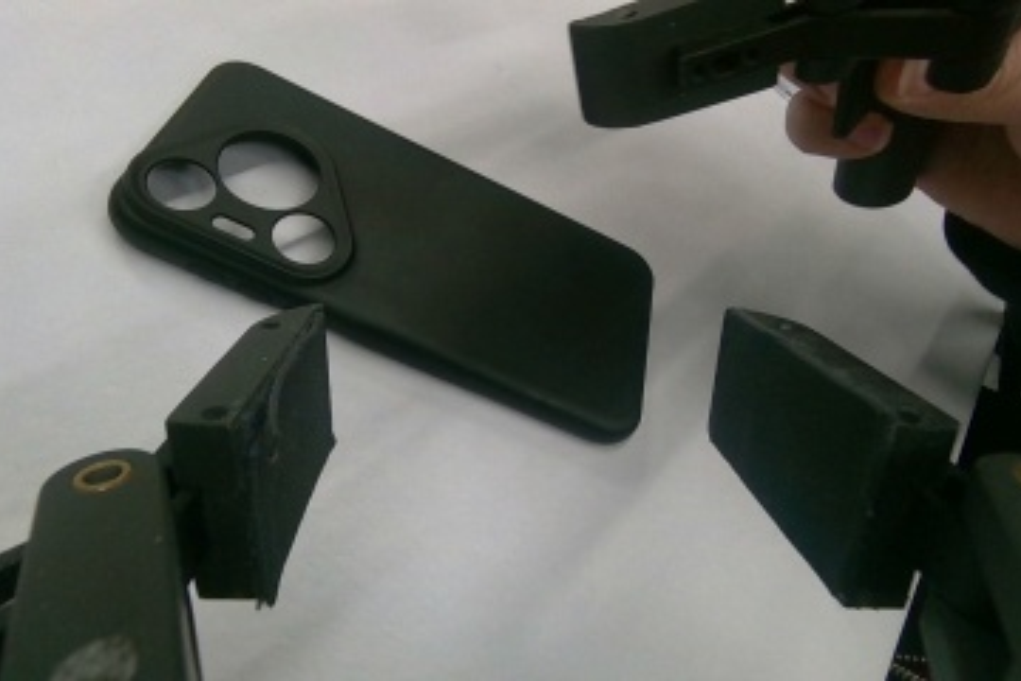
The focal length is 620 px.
Length of the black phone case located at (x=466, y=279) in inches? No need to be exact.
6 in
